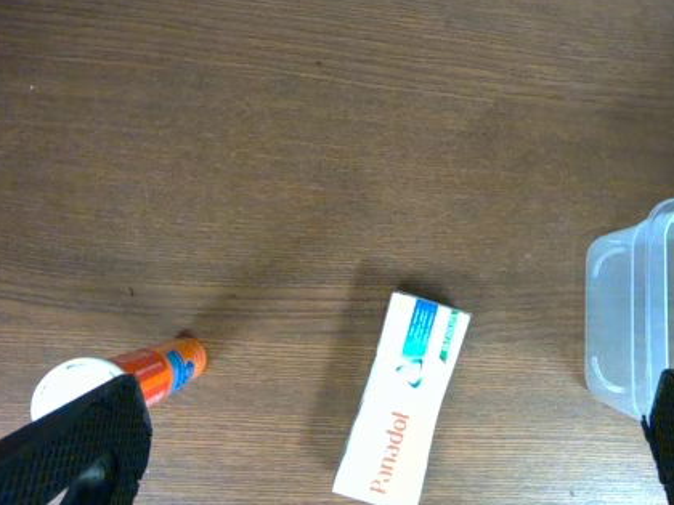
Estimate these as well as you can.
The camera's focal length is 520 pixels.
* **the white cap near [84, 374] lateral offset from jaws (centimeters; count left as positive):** 11.8
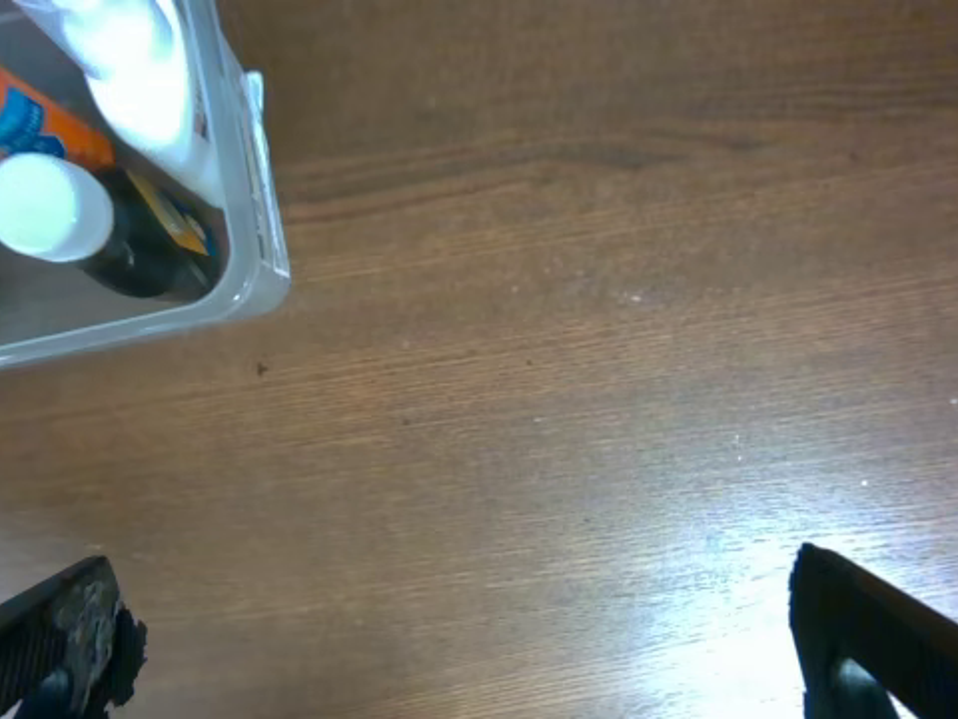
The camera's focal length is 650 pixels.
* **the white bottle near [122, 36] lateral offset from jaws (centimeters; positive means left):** 8.7
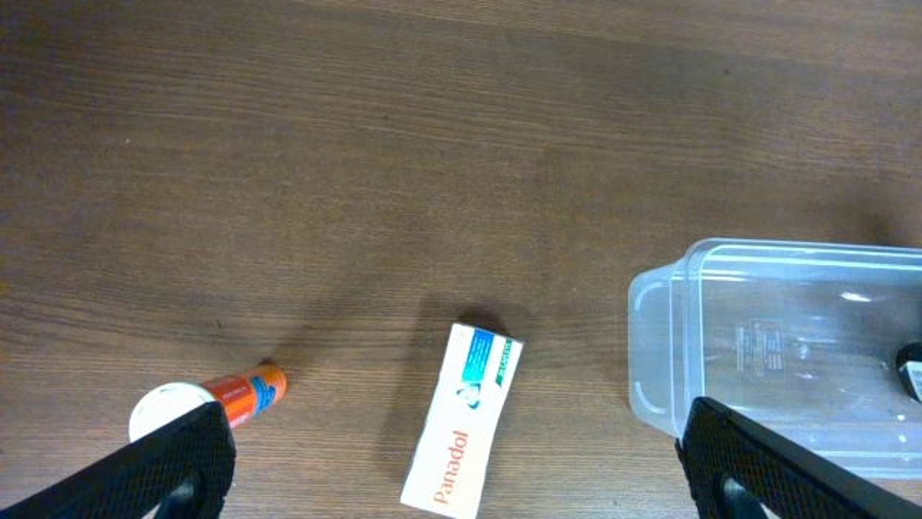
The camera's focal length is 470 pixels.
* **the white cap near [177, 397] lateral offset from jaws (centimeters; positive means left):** 11.7
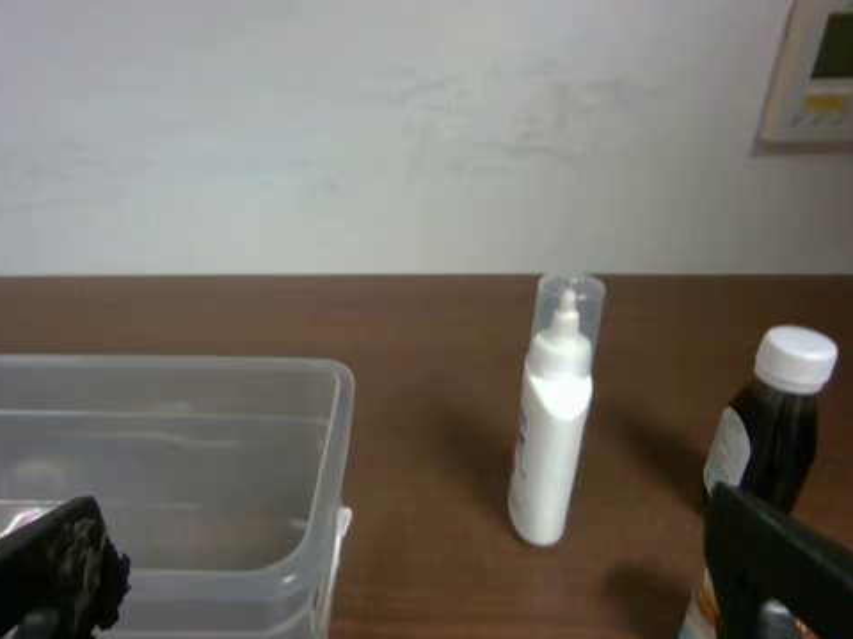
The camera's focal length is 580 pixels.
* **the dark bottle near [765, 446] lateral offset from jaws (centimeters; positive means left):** -18.8
